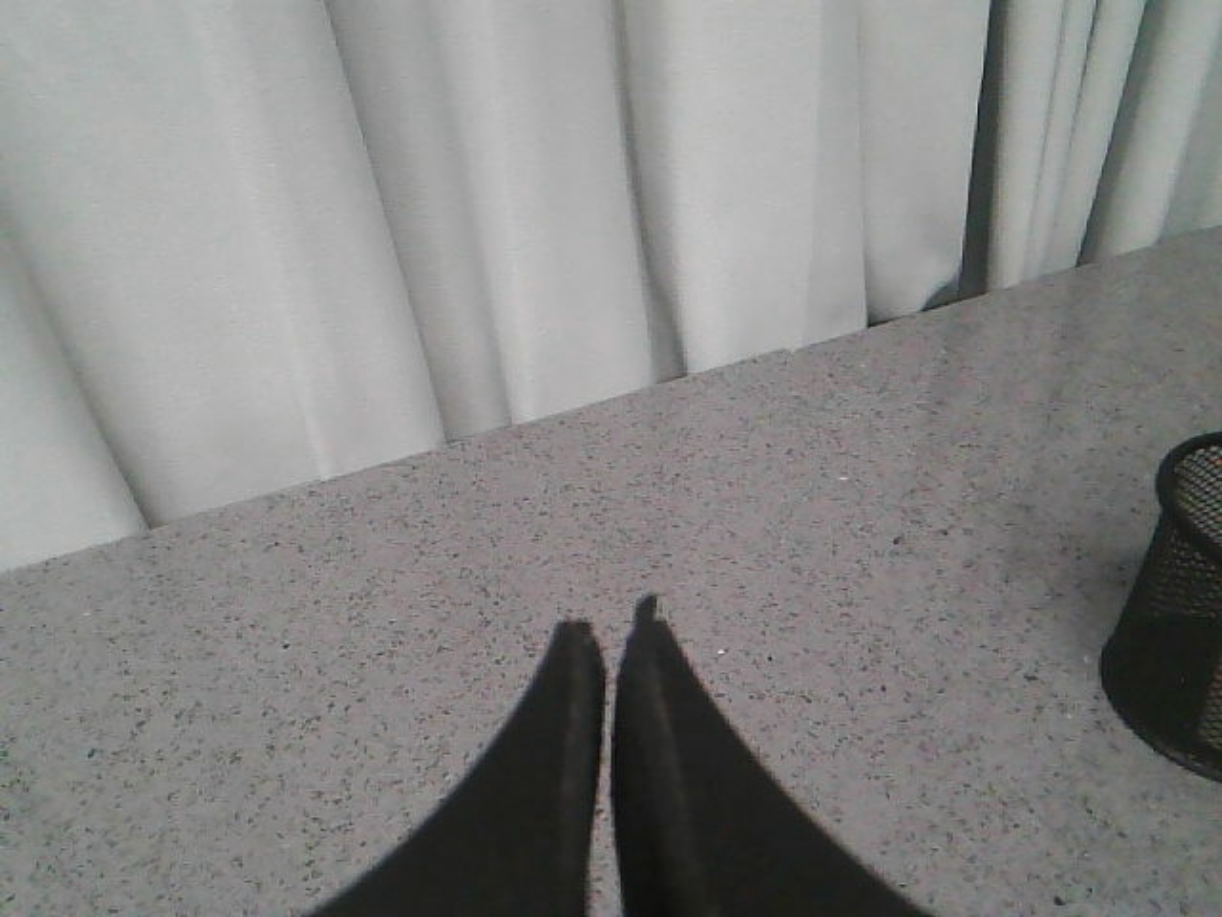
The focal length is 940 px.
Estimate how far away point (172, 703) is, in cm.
39.3
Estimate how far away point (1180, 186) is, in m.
0.709
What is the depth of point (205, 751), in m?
0.372
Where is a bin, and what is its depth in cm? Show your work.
Position in the image: (1175, 602)
Edge pixels: (1160, 461), (1160, 753)
Apparent size = 753 - 461 = 292 px
Physical size ≈ 10.7 cm
Distance from the camera = focal length · physical size / apparent size = 940 · 10.7 / 292 = 34.4 cm
